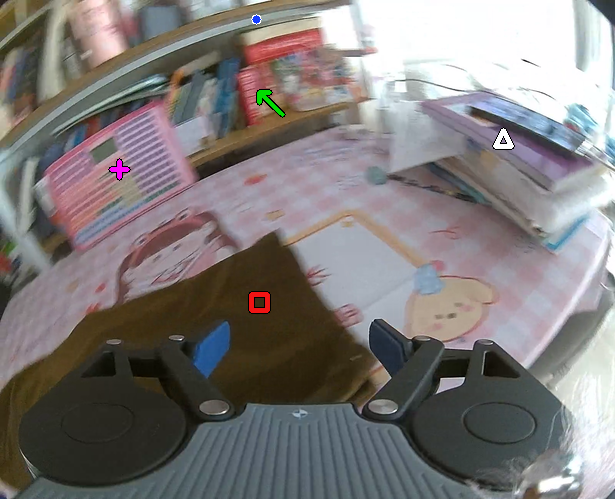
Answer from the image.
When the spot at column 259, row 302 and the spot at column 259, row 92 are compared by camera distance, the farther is the spot at column 259, row 92.
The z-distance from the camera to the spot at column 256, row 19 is 49 centimetres.
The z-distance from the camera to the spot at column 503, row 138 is 23 centimetres.
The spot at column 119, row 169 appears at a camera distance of 50 centimetres.
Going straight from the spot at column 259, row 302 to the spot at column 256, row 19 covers 63 centimetres.
